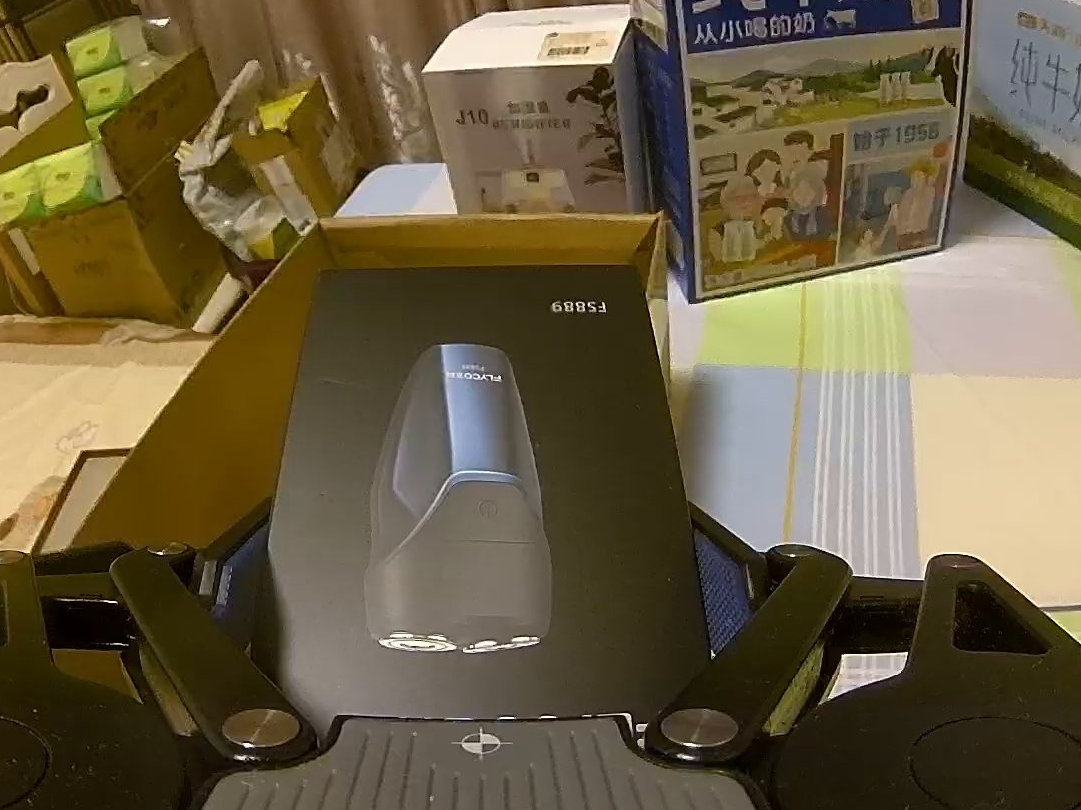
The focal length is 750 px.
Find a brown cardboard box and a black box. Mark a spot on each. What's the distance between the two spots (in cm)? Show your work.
Brown cardboard box: pixel (294, 146), depth: about 110.2 cm
Black box: pixel (483, 524), depth: about 11.6 cm
Gap in the image plane: about 42.7 cm
Depth gap = 110.2 - 11.6 = 98.6 cm
Straight-line distance = sqrt(gap in the image plane^2 + depth gap^2) = sqrt(42.7^2 + 98.6^2) = 107.4 cm
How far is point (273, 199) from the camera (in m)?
1.152
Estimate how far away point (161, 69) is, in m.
1.252
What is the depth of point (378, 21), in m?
1.557
